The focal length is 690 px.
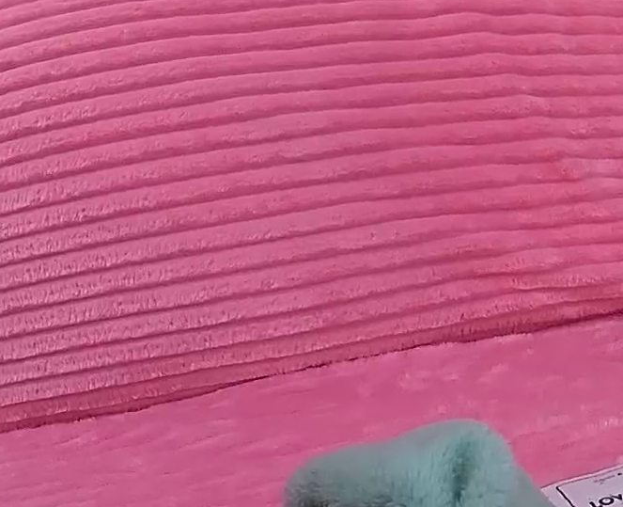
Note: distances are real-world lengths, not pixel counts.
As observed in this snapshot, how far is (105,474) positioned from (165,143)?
24.2cm

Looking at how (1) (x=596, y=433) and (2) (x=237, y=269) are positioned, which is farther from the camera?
(2) (x=237, y=269)

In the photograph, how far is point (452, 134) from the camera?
54.4cm

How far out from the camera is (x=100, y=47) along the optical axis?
1.730 ft

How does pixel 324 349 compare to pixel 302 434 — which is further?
pixel 324 349

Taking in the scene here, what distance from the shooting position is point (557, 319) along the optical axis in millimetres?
553

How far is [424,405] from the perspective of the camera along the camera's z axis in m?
0.46

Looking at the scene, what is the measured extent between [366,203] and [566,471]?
0.867ft

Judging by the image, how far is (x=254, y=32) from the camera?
537 mm

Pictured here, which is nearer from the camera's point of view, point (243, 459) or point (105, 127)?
point (243, 459)

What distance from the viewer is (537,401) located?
0.43 meters

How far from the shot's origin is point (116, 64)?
0.53m

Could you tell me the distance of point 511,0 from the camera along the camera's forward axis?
1.821 ft

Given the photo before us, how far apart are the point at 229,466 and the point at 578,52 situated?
0.43 metres

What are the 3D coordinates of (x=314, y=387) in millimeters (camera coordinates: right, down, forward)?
(1, 99, 521)

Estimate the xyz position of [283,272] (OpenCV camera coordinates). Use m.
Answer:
(-0.021, 0.014, 0.534)

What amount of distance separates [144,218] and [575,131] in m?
0.35

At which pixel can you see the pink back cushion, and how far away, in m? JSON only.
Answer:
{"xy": [287, 148], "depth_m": 0.533}
